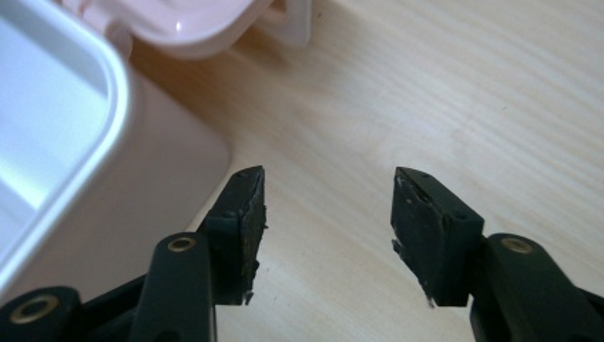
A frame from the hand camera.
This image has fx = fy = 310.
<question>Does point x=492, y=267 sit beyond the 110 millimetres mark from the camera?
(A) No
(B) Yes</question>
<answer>A</answer>
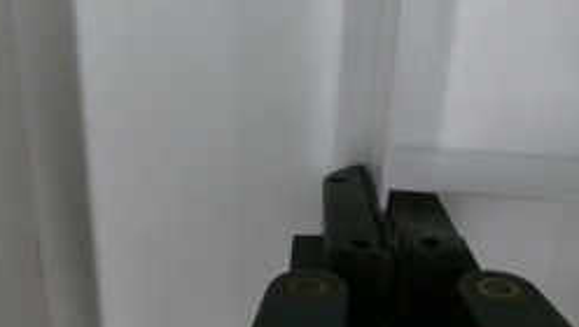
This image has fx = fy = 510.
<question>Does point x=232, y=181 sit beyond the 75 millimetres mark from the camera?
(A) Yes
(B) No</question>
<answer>A</answer>
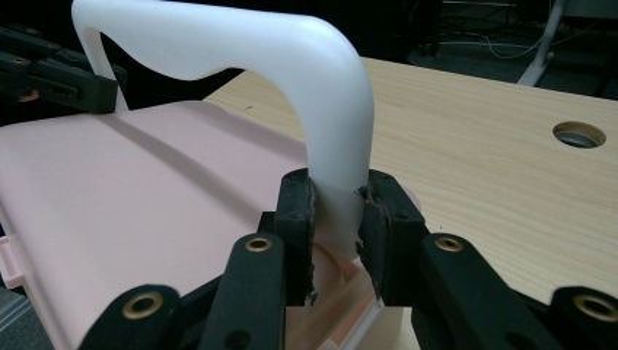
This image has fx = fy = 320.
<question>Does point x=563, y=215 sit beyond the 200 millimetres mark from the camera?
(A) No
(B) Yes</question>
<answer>B</answer>
